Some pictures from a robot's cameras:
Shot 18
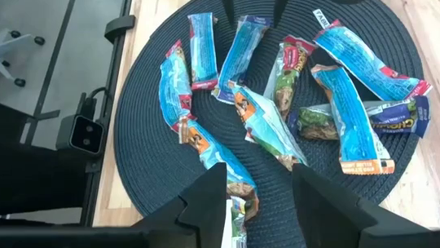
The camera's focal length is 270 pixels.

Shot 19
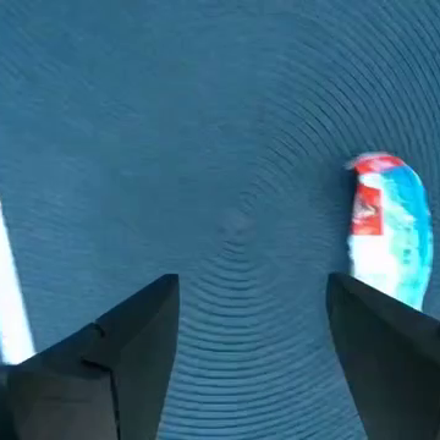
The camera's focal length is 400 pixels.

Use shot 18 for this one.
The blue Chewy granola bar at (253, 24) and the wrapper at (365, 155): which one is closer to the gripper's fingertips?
The wrapper

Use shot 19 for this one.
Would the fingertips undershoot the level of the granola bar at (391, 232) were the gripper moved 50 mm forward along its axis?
Yes

